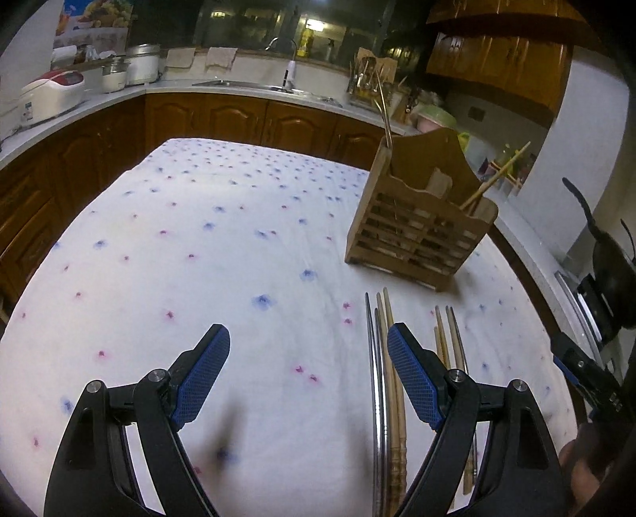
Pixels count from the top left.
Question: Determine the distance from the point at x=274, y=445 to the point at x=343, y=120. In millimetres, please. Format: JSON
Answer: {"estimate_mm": 1253}

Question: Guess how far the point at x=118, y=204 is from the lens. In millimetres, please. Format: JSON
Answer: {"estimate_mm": 255}

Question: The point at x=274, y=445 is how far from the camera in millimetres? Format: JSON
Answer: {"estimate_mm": 132}

